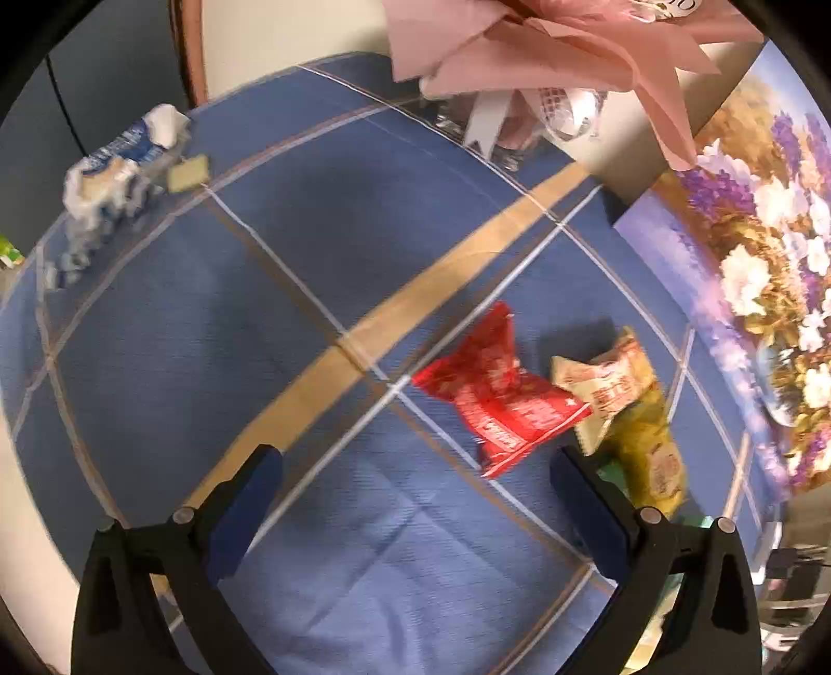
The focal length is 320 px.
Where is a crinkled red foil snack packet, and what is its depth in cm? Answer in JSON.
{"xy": [506, 404], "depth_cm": 14.7}
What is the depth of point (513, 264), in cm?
23.6
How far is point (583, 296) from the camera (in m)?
0.24
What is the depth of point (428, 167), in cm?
25.7
